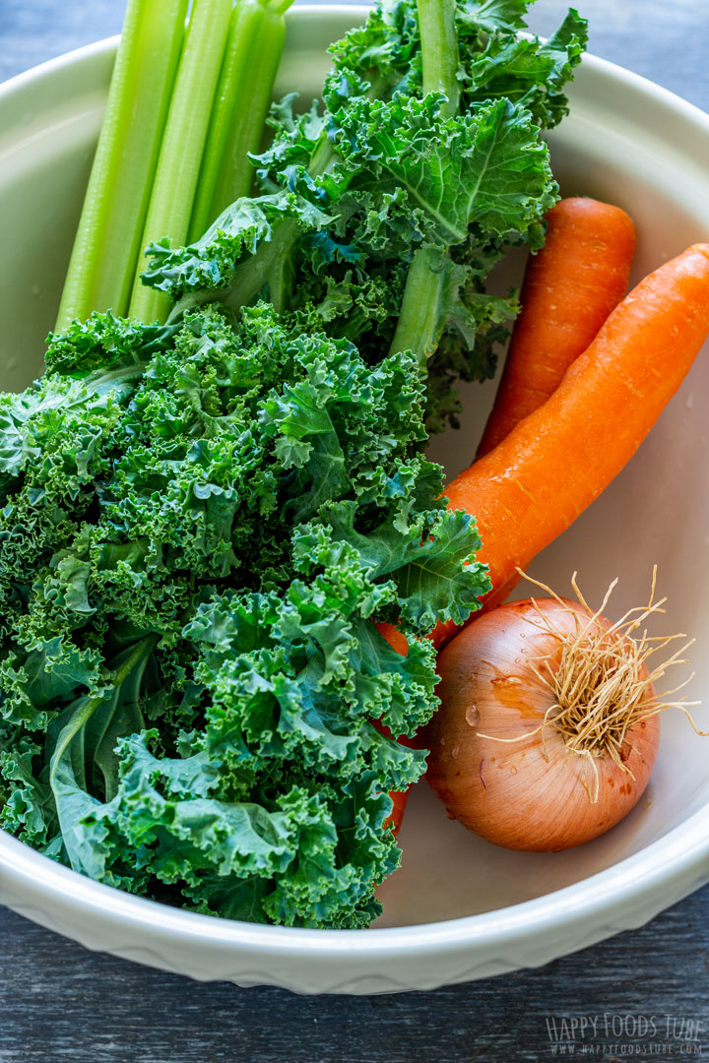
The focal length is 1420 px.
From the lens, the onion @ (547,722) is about 43.4 cm away.
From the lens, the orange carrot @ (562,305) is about 50.8 cm away.
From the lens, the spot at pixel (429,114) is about 41.7 cm away.
